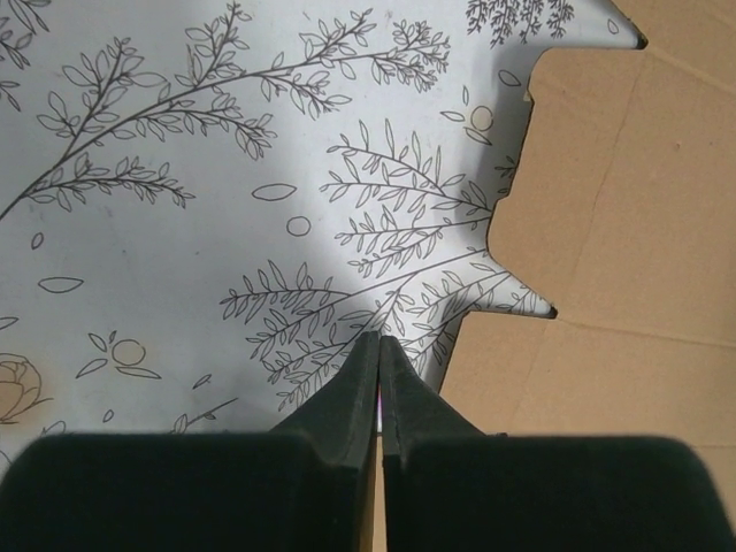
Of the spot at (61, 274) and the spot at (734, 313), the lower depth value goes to the spot at (61, 274).
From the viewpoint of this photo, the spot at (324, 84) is 0.128 metres away.
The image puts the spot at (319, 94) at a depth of 0.128 metres.
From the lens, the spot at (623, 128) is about 0.158 metres away.
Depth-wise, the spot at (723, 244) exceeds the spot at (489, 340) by 0.026 metres.
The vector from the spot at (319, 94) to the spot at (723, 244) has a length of 0.169 metres.
